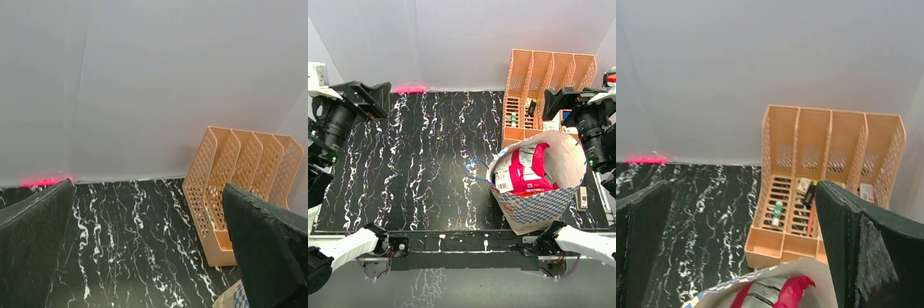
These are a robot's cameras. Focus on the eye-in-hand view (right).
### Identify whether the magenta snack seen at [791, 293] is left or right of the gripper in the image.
For the magenta snack seen at [791, 293], it's right.

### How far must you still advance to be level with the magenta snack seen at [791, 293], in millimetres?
The magenta snack seen at [791, 293] is 6 mm ahead.

